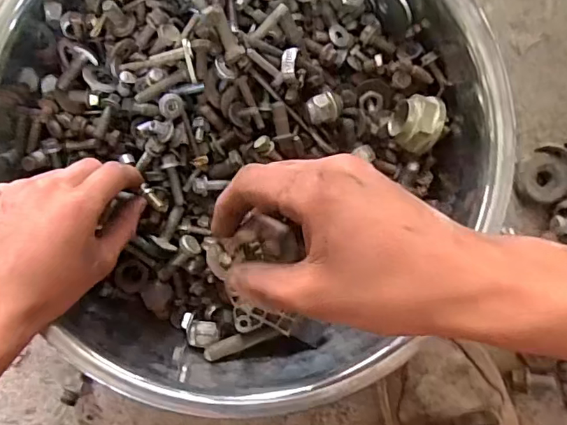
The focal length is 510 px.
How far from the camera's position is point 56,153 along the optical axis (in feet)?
1.194

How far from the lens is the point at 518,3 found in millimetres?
492

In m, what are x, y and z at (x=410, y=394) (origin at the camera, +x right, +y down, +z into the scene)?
(0.096, 0.145, 0.432)

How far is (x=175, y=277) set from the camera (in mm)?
398

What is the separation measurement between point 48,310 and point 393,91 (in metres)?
0.289

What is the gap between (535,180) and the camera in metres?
0.479

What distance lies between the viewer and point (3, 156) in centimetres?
34.6

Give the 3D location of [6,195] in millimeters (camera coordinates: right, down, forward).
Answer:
(-168, -11, 282)

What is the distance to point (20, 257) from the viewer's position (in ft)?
0.878

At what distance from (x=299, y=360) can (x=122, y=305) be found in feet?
0.486

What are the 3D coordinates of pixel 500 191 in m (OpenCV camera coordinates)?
(0.135, -0.015, 0.355)

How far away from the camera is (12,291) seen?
266mm

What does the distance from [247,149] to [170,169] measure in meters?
0.059

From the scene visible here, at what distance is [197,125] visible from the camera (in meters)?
0.362

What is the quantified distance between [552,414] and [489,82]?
31.7 cm

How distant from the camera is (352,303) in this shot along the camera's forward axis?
235mm
